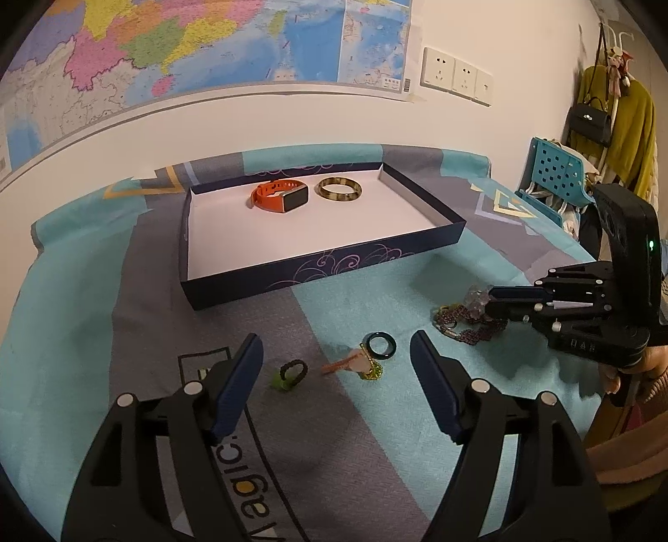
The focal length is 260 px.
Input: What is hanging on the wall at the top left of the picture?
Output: It is a colourful map showing land regions and blue sea.
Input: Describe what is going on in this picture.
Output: A table covered with a teal and grey patterned cloth holds a shallow tray and several small accessories. Black gripper jaws reach in from the bottom, and another black gripper on the right is held by a person near a beaded piece of jewellery. A colourful map and a row of sockets are on the white wall behind.
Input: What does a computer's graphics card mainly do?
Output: It processes and produces the images shown on the screen.
Input: Which is nearer to us in this shot, the spot at (x=187, y=141) or the dark blue box near (x=325, y=267)? Reply in plain English.
Output: In this photo, of the spot at (x=187, y=141) and the dark blue box near (x=325, y=267), the one closer to the camera is the dark blue box near (x=325, y=267).
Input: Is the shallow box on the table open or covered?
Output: Open, with no lid on
Input: How far is the spot at (x=402, y=269) located from the dark blue box near (x=325, y=267)? Reply in plain English.
Output: Measured in 3D, the distance from the spot at (x=402, y=269) to the dark blue box near (x=325, y=267) is 7.9 cm.
Input: What's the distance from my viewpoint to the orange watch near (x=283, y=195)? Reply in plain English.
Output: The orange watch near (x=283, y=195) sits 28.3 cm from the camera.
